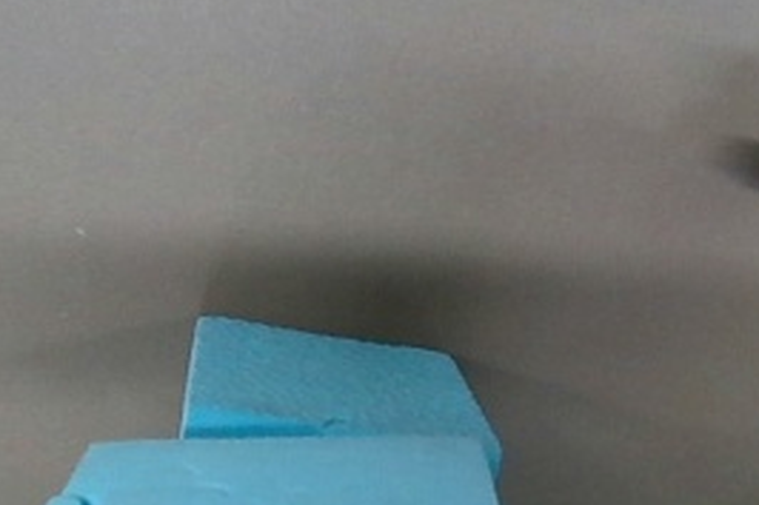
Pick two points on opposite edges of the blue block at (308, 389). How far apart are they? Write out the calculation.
Real size ≈ 5.9 cm
Edges: (190, 376), (479, 408)
Size in the image = √((479 - 190)² + (408 - 376)²) = 291 px
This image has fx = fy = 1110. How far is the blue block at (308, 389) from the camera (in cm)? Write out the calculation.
Depth = focal length · real size / size in the image = 1110 · 5.9 / 291 = 22.5 cm
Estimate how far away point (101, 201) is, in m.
0.240
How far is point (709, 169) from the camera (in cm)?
25.3
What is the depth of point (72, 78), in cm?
23.4
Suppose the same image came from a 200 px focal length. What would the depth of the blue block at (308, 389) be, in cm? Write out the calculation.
Depth = focal length · real size / size in the image = 200 · 5.9 / 291 = 4.1 cm
